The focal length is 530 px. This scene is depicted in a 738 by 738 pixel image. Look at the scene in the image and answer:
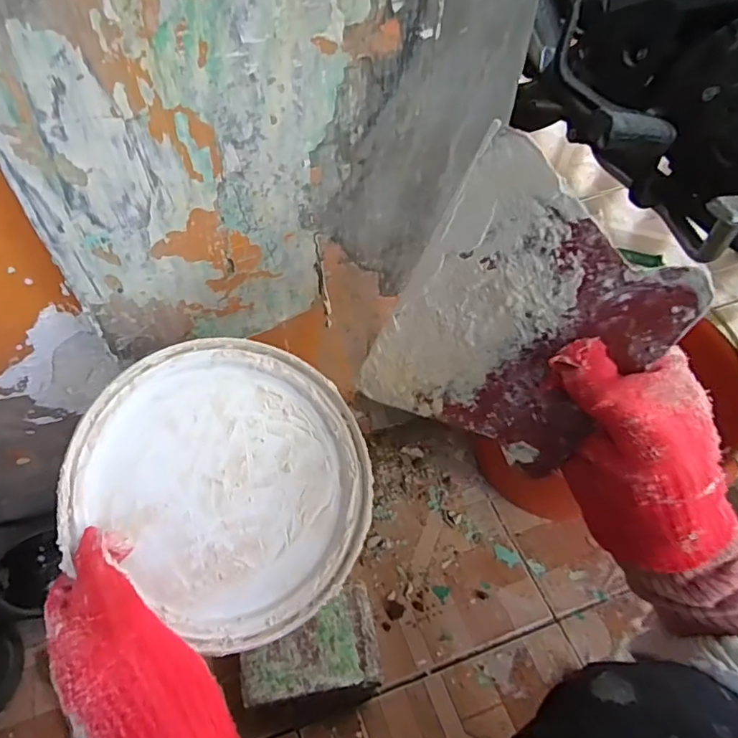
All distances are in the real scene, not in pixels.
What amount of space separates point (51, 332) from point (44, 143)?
0.191m

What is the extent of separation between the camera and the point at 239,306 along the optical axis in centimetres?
43.7

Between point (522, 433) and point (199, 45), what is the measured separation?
0.913 feet

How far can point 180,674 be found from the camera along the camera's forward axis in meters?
0.247

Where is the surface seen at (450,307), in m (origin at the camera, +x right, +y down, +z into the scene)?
(0.044, -0.035, 0.301)

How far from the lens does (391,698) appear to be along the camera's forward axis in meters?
0.567

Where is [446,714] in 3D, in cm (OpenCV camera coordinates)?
(7.5, 35.2, 56.5)

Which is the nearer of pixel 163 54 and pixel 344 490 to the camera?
pixel 163 54

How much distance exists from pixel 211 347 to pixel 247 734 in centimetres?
42.8

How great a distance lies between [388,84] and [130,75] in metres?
0.159

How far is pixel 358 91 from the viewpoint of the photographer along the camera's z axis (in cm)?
33.0

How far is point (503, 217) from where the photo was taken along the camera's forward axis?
270 mm

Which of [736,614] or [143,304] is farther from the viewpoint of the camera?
[143,304]

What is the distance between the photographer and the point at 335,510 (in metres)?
0.330

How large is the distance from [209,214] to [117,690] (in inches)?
10.98

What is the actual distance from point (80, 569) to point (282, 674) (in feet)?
1.075

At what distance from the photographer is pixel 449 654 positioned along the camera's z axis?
59.4 centimetres

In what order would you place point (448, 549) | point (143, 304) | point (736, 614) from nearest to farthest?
point (736, 614)
point (143, 304)
point (448, 549)

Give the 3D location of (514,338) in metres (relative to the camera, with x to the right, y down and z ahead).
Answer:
(0.076, -0.017, 0.293)

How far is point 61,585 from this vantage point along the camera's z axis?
0.879 feet

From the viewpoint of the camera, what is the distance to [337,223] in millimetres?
408

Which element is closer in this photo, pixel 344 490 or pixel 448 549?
pixel 344 490

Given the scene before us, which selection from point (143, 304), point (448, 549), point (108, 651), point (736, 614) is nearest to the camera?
point (108, 651)
